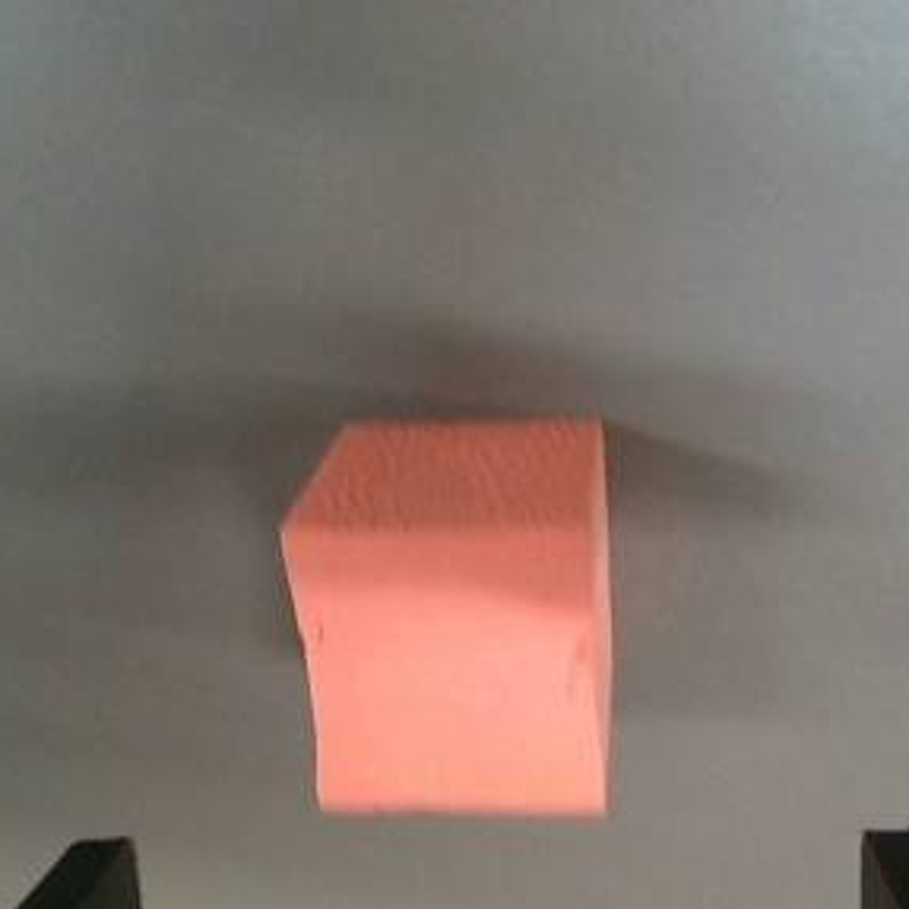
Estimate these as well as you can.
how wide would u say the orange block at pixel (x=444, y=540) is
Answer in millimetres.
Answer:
60 mm
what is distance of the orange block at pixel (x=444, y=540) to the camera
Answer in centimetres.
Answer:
23.3 cm
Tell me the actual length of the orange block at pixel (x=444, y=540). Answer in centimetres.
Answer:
8.4 cm
